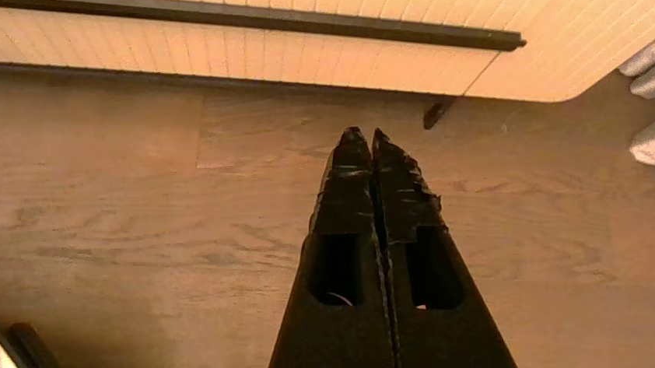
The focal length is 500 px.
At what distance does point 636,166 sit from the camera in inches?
31.20

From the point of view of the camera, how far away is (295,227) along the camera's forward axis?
68.6 centimetres

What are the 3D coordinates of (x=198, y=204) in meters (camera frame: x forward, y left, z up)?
(0.677, 0.174, -0.027)

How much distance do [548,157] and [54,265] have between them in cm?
71.2

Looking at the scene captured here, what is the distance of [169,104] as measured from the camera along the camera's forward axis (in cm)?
71.6

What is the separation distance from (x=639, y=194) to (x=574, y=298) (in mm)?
212

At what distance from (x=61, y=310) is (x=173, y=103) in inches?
12.23

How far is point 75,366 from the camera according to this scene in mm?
597

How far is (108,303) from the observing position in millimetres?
623

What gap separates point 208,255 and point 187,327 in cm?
9.3

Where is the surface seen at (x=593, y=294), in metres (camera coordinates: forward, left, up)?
(0.710, -0.374, -0.155)

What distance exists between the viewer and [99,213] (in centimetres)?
65.5

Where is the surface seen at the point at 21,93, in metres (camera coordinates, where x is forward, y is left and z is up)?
(0.693, 0.430, 0.127)

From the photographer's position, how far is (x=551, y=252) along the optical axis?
722 millimetres

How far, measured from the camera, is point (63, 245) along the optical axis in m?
0.637

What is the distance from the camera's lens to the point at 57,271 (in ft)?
2.053

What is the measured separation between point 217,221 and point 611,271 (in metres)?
0.565

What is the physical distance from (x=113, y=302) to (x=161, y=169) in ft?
0.599
